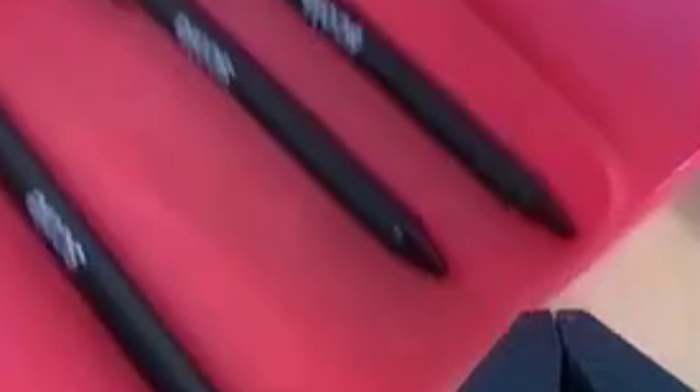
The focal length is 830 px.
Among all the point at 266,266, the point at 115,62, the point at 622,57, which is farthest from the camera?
the point at 115,62

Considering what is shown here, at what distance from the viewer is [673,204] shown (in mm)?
179

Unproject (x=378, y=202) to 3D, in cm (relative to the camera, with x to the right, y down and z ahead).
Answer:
(0.7, 0.1, 18.1)

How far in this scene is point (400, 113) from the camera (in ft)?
0.634

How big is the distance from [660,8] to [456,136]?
0.178 ft

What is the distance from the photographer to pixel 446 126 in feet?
0.601

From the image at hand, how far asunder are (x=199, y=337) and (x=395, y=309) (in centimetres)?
4.3

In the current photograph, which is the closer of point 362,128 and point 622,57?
point 622,57

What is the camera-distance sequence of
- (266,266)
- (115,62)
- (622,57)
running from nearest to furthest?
(622,57) < (266,266) < (115,62)

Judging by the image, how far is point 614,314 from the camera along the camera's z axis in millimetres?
174

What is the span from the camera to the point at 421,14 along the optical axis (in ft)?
0.644

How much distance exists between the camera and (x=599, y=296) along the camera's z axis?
17.5 cm

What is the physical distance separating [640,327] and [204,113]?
112mm

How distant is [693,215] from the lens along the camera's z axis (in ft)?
0.582

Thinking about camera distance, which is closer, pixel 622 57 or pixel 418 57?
pixel 622 57

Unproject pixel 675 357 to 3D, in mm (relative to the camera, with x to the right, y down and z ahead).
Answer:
(70, 35, 169)

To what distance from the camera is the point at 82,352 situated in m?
0.188

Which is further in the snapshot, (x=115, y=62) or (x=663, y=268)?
(x=115, y=62)

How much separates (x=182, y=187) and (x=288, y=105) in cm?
3.1

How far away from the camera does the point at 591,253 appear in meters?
0.176

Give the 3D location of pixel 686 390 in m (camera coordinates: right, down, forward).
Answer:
(0.032, 0.019, 0.076)

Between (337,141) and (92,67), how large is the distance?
6.5 centimetres
